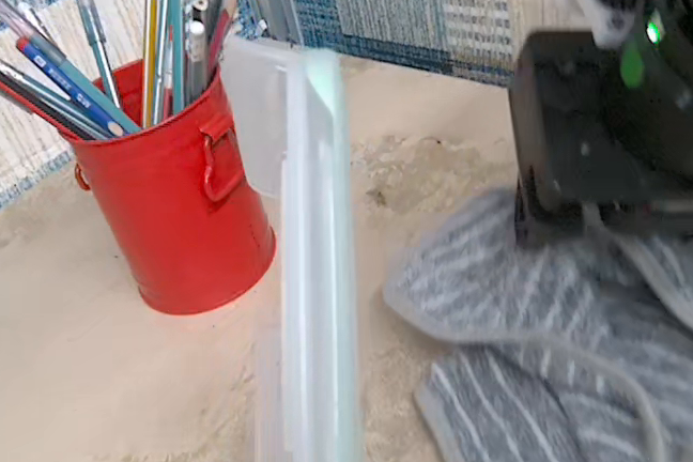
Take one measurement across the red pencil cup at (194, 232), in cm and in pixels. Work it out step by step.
Actual size ~ 10.9 cm
Edges: (148, 129), (226, 303)
Size in pixels = sqrt((226 - 148)**2 + (303 - 129)**2) = 191 px
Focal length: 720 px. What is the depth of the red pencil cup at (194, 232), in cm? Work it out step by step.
Distance = focal length * actual size / size in pixels = 720 * 10.9 / 191 = 41.1 cm
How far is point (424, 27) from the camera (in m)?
0.628
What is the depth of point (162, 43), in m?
0.391
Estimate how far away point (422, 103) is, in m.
0.541
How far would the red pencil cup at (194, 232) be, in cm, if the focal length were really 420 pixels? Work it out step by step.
Distance = focal length * actual size / size in pixels = 420 * 10.9 / 191 = 24.0 cm
